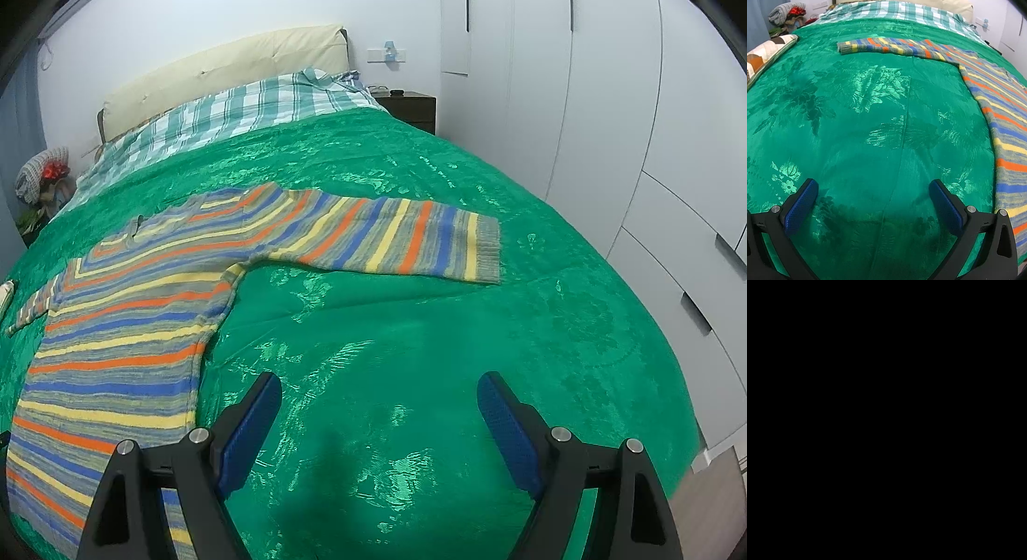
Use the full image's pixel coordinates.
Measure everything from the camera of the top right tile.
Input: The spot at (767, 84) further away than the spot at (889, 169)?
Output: Yes.
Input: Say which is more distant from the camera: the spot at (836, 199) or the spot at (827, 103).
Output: The spot at (827, 103).
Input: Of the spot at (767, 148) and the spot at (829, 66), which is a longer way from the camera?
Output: The spot at (829, 66).
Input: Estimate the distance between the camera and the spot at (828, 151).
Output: Roughly 3.6 inches.
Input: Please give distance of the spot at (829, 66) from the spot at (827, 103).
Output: Roughly 3.3 inches.
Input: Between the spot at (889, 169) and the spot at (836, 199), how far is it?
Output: Roughly 1.6 inches.
